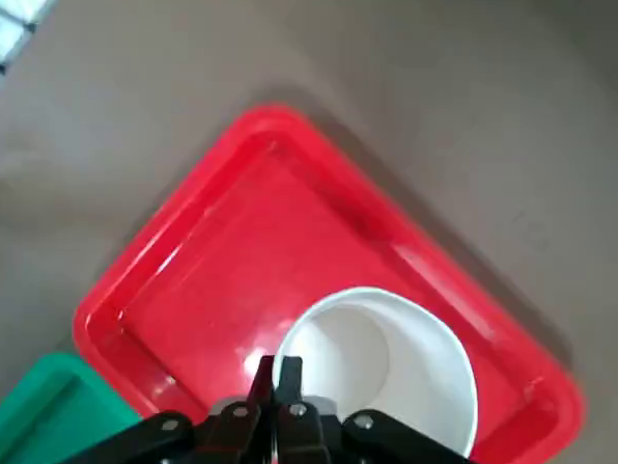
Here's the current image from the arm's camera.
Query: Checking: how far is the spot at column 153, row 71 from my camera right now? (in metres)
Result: 0.320 m
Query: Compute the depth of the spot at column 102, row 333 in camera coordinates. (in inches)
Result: 12.8 in
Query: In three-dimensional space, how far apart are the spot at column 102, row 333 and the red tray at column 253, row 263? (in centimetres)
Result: 13.7 cm
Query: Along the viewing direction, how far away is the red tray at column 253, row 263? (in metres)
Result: 0.326 m
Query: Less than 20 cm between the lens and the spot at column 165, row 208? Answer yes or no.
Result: no
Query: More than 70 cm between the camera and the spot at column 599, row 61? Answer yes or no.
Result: no
